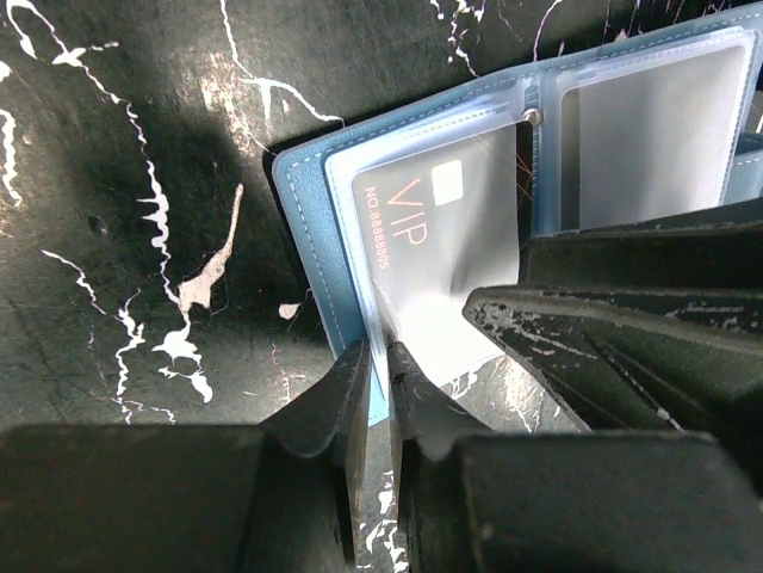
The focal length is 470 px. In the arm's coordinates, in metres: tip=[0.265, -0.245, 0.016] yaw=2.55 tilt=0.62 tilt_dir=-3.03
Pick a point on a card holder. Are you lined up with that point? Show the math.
Card holder: pixel (312, 227)
Spot straight below the gripper: (377, 351)
Gap right in the picture ≈ -0.018 m
Gap up in the picture ≈ 0.043 m
Picture right, in the arm's axes = (cos(yaw), sin(yaw)) = (cos(2.55), sin(2.55)) = (-0.830, 0.558)
Picture up, in the arm's axes = (-sin(yaw), cos(yaw)) = (-0.558, -0.830)
Move = gap right · picture right + gap up · picture up = -0.018 · (-0.830, 0.558) + 0.043 · (-0.558, -0.830) = (-0.009, -0.046) m
Goal = tip + move = (0.265, -0.245) + (-0.009, -0.046) = (0.256, -0.291) m
Length of the move = √((-0.009)² + (-0.046)²) = 0.047 m
Lined up (within 0.02 m)? 0.047 ≥ 0.02, so no
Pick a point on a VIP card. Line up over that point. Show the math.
VIP card: pixel (441, 238)
Spot straight below the gripper: (377, 351)
Gap right in the picture ≈ 0.019 m
Gap up in the picture ≈ 0.036 m
Picture right, in the arm's axes = (cos(yaw), sin(yaw)) = (cos(2.55), sin(2.55)) = (-0.830, 0.558)
Picture up, in the arm's axes = (-sin(yaw), cos(yaw)) = (-0.558, -0.830)
Move = gap right · picture right + gap up · picture up = 0.019 · (-0.830, 0.558) + 0.036 · (-0.558, -0.830) = (-0.036, -0.019) m
Goal = tip + move = (0.265, -0.245) + (-0.036, -0.019) = (0.229, -0.264) m
Length of the move = √((-0.036)² + (-0.019)²) = 0.041 m
Lined up already (within 0.02 m)? 0.041 ≥ 0.02, so no
